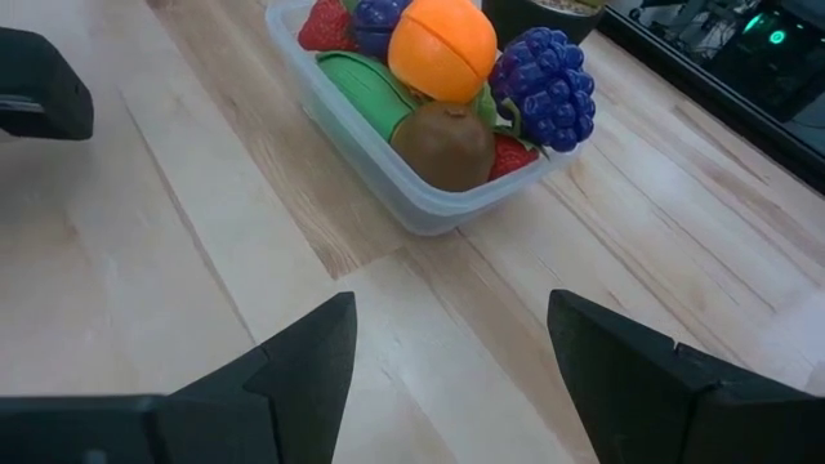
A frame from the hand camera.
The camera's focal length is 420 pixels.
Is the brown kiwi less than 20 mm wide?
No
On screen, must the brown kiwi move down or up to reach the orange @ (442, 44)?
Up
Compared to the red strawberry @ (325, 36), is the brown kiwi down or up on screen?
Down
